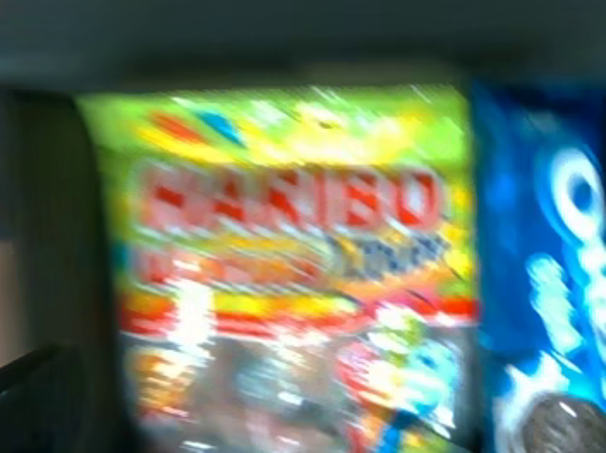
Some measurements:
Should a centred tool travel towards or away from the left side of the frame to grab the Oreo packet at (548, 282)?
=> away from
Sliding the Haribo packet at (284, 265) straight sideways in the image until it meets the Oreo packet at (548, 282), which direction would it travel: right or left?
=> right
